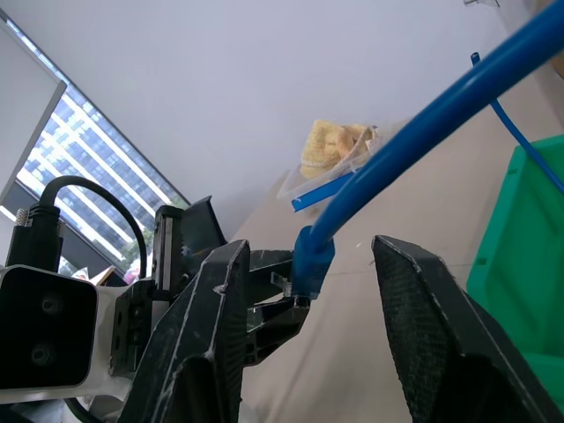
**which is deeper the surface at x=260, y=330 or the surface at x=458, y=95**
surface at x=260, y=330

**How much distance lies between the surface at x=461, y=259 and the surface at x=152, y=347, point to point, in m?**
0.313

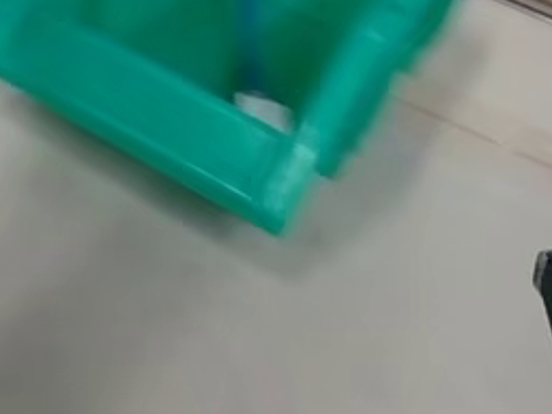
**How much distance lies between the surface at x=338, y=222 and the bin @ x=138, y=86, point to point, in m?**
0.079

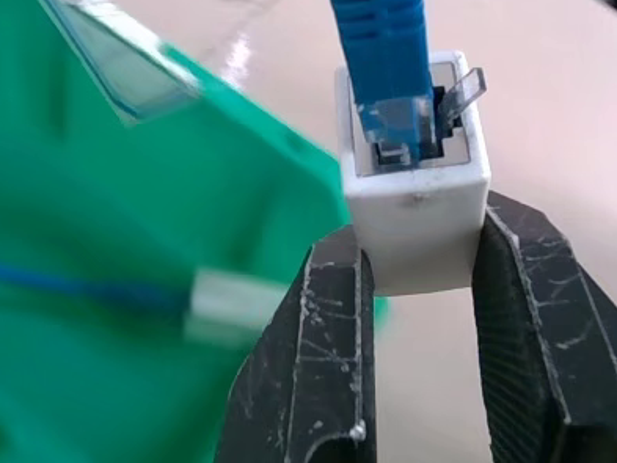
**How much distance lies between the white coupler @ x=413, y=201 and the surface at x=550, y=286, point to point, in m?**
0.020

